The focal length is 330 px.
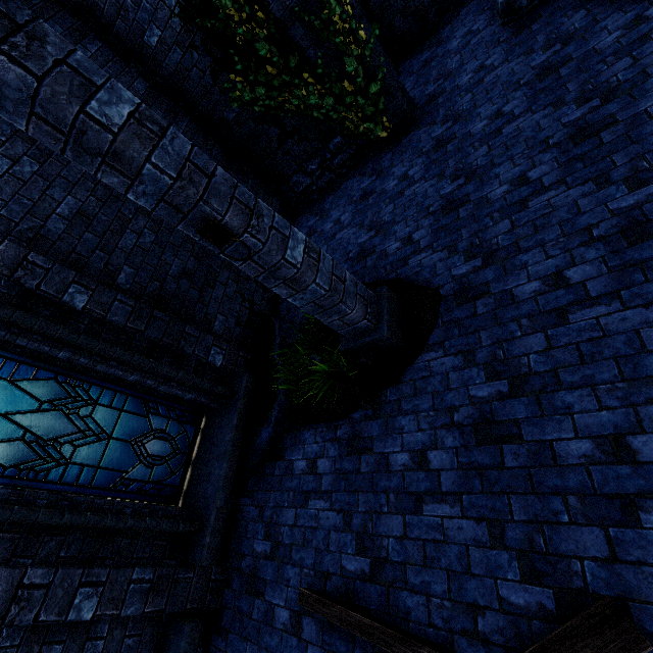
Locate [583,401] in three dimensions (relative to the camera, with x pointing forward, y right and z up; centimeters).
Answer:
(251, 197, -58)

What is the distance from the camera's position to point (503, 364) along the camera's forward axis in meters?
3.04

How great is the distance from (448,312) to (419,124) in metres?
4.14

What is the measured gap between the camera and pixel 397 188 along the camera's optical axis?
5.52 m

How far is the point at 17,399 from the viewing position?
367cm

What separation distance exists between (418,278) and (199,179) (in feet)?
9.42

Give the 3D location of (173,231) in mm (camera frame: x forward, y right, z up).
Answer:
(5355, -2502, 1565)

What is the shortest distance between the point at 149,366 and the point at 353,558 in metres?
3.25

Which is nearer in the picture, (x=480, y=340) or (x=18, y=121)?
(x=18, y=121)

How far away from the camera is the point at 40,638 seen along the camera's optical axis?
301 centimetres

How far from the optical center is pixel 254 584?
154 inches

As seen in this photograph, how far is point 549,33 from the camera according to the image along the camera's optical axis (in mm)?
4602

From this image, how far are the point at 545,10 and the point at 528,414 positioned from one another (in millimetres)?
6082

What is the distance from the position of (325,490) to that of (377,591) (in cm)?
109

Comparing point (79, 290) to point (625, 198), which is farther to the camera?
point (79, 290)

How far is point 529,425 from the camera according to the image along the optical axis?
8.81 ft

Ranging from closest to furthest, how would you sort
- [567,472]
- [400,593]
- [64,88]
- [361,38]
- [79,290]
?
[64,88], [567,472], [400,593], [79,290], [361,38]

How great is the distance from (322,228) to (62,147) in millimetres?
4999

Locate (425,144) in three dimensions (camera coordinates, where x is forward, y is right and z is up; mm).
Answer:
(5508, 1678, 3072)

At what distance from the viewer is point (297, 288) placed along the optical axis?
3182 mm

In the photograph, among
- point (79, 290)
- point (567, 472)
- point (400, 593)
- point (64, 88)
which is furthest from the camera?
point (79, 290)

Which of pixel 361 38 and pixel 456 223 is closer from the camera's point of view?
pixel 456 223

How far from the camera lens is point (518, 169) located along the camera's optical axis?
3916 millimetres
